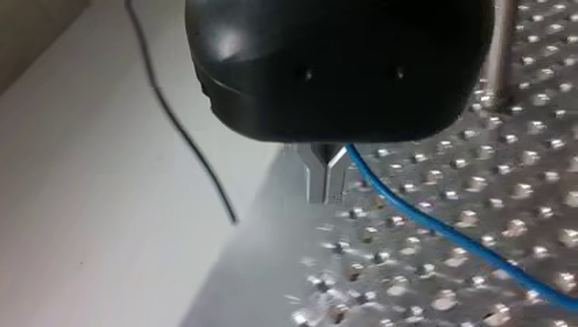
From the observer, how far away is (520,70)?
237 mm

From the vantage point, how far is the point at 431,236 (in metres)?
0.192

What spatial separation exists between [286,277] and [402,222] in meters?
0.062

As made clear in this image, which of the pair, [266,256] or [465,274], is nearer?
[465,274]

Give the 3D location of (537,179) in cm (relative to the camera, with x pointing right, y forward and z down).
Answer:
(11.4, 19.4, 0.1)

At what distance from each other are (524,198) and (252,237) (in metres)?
0.133

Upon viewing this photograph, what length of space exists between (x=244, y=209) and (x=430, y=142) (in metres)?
0.109

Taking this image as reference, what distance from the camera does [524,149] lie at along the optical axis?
20.6 cm

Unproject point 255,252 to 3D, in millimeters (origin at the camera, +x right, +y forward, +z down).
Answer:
(-20, 215, 40)

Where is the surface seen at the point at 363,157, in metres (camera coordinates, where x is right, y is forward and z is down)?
(0.039, 0.233, -0.011)

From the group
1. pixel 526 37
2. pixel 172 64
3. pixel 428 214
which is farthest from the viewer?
pixel 172 64

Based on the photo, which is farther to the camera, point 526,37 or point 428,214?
point 526,37

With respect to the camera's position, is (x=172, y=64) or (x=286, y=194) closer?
(x=286, y=194)

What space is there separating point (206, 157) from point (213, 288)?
9.8 centimetres

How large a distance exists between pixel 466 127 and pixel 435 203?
2.03 inches

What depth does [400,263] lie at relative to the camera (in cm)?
18.9

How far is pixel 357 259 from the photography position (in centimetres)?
19.6

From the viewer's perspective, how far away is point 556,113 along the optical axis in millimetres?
212

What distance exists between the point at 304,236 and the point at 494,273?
0.088 meters

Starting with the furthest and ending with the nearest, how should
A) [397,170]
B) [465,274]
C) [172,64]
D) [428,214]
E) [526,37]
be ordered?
[172,64]
[526,37]
[397,170]
[428,214]
[465,274]

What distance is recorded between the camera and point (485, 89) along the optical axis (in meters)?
0.226

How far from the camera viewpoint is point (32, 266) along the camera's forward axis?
0.884 ft

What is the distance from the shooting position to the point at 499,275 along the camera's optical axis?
6.81 inches
